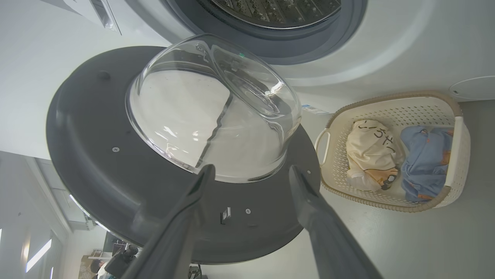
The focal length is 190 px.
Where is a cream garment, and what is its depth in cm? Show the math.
Location: (371, 147)
Opposite edges: (373, 120), (376, 191)
Apparent size = sqrt((376 - 373)^2 + (191 - 120)^2) = 71 px
True size ≈ 18.3 cm
Depth = focal length * true size / apparent size = 190 * 18.3 / 71 = 49.0 cm
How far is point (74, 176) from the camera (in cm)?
19.6
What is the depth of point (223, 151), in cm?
25.8
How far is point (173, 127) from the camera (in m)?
0.243
